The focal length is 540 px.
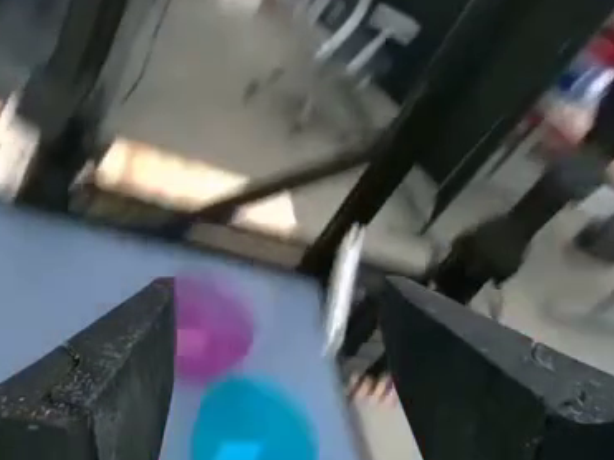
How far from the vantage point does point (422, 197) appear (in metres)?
3.276

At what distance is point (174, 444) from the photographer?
48.6 cm

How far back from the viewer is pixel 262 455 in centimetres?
50.4

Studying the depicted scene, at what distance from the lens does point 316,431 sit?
587mm

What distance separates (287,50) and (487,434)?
4.124m

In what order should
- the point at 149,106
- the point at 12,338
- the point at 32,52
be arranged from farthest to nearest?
1. the point at 149,106
2. the point at 32,52
3. the point at 12,338

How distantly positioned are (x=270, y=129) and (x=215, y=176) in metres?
2.160

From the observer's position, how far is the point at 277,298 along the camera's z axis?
0.707 m

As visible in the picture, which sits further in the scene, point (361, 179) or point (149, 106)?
point (149, 106)

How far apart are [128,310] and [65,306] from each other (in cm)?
49.4

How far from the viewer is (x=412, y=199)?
3211mm

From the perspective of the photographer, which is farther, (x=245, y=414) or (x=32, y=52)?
(x=32, y=52)

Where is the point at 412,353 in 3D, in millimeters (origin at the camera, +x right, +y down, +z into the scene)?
(17, 21, 95)

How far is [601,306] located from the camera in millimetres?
3283

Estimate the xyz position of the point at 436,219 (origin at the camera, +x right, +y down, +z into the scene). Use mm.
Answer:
(707, -65, 3137)

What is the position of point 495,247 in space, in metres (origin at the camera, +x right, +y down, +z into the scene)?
(0.263, 0.023, 0.807)

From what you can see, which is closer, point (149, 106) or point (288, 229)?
point (288, 229)

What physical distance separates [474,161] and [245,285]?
2.561 metres

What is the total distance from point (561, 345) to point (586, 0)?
1.589 metres

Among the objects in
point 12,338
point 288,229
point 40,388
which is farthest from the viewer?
point 288,229

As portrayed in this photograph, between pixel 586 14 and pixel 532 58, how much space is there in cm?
29.2

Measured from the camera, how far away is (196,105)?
2.712 metres

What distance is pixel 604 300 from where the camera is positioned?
10.848 feet
